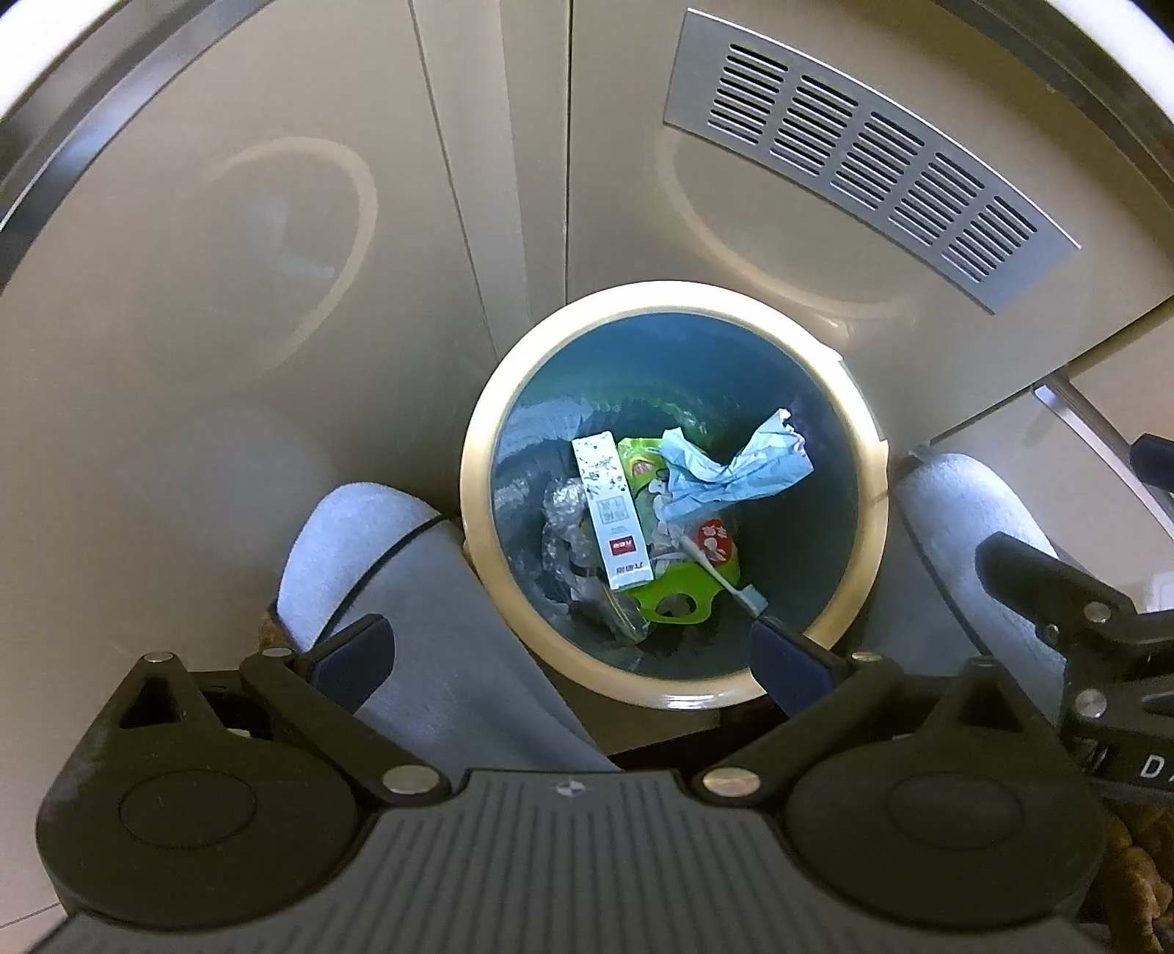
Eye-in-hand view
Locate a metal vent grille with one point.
(x=865, y=147)
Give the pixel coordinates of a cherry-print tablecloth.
cherry-print tablecloth not visible
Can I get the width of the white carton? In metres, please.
0.039
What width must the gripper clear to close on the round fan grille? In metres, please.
not found
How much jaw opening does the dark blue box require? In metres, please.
not in view
